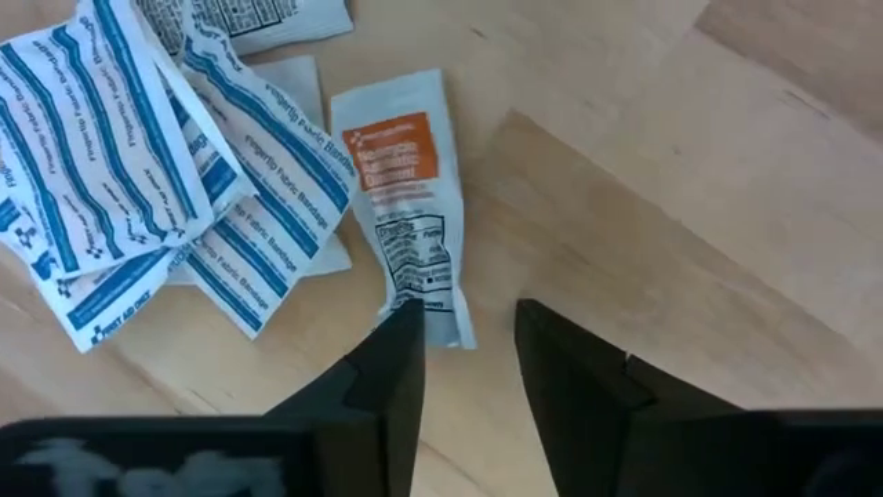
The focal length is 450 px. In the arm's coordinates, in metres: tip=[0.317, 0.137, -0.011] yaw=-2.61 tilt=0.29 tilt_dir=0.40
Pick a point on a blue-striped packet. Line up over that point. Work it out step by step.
Blue-striped packet: pixel (97, 158)
Where the gripper would land: (484, 318)
Gap right in the image: about -0.100 m
Gap up in the image: about 0.037 m
Image right, in the arm's axes = (cos(yaw), sin(yaw)) = (cos(-2.61), sin(-2.61)) = (-0.862, -0.507)
Image up, in the arm's axes = (-sin(yaw), cos(yaw)) = (0.507, -0.862)
Move = gap right * image right + gap up * image up = -0.100 * (-0.862, -0.507) + 0.037 * (0.507, -0.862) = (0.105, 0.019) m
New position = tip + move = (0.317, 0.137) + (0.105, 0.019) = (0.422, 0.156) m
Length of the move = sqrt(0.105^2 + 0.019^2) = 0.107 m
Lined up before moving (within 0.02 m)? 0.107 >= 0.02, so no
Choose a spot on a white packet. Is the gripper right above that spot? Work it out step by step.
White packet: pixel (391, 122)
Where the gripper would land: (484, 318)
Gap right in the image: about -0.022 m
Gap up in the image: about 0.047 m
Image right, in the arm's axes = (cos(yaw), sin(yaw)) = (cos(-2.61), sin(-2.61)) = (-0.862, -0.507)
Image up, in the arm's axes = (-sin(yaw), cos(yaw)) = (0.507, -0.862)
Move = gap right * image right + gap up * image up = -0.022 * (-0.862, -0.507) + 0.047 * (0.507, -0.862) = (0.043, -0.029) m
New position = tip + move = (0.317, 0.137) + (0.043, -0.029) = (0.360, 0.108) m
Length of the move = sqrt(0.043^2 + (-0.029)^2) = 0.052 m
Lined up (within 0.02 m)? 0.052 >= 0.02, so no
